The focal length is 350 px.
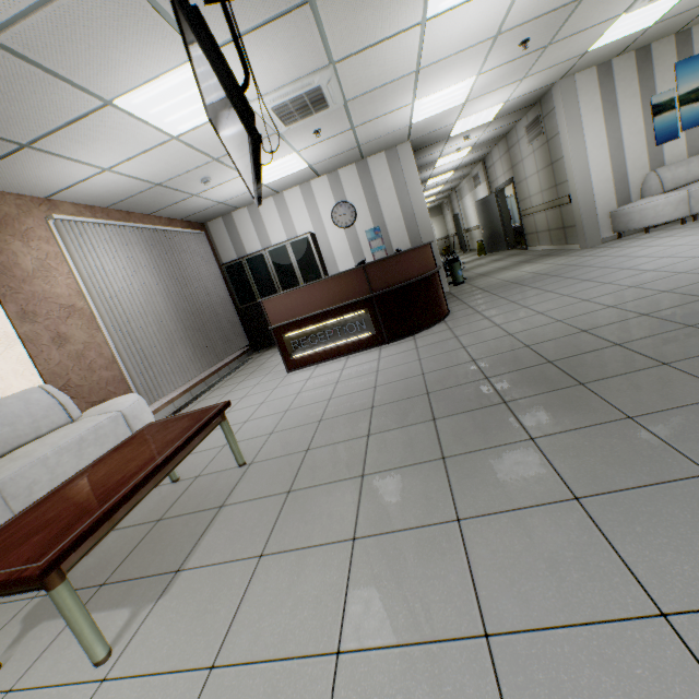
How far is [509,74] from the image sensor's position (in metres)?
5.67

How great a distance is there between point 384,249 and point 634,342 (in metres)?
5.93

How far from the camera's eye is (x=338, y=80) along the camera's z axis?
4.12m

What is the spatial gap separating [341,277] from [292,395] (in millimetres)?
1815

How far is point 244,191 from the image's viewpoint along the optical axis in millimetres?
6977

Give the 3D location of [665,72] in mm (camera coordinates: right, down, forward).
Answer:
(5944, -5205, 6570)

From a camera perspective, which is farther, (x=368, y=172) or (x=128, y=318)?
(x=368, y=172)

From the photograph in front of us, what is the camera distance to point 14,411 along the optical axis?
11.0 ft

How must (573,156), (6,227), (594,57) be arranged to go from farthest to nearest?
(573,156) → (594,57) → (6,227)

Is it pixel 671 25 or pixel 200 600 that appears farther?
pixel 671 25

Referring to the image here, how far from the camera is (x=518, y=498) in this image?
1.59 metres

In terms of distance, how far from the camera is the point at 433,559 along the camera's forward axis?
1428 mm

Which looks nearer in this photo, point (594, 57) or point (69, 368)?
point (69, 368)

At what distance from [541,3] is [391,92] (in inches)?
73.1

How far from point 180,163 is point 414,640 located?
18.7 ft

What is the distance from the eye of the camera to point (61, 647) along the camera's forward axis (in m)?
1.63

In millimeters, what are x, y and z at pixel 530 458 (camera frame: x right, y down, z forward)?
(939, 565, 1816)

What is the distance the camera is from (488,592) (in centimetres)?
123

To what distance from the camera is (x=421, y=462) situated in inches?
82.3

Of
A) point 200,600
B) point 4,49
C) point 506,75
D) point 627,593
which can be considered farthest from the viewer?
point 506,75

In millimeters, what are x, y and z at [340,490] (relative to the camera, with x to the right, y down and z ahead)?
(-55, 843, 2082)

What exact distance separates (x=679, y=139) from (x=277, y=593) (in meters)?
10.0

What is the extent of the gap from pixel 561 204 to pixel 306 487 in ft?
28.6
